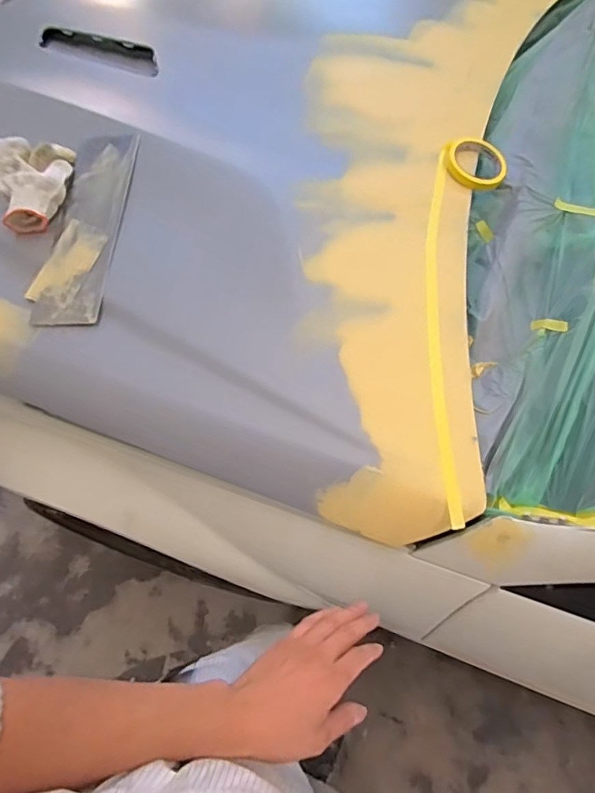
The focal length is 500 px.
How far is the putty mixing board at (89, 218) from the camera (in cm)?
74.3
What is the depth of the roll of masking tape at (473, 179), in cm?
80.4
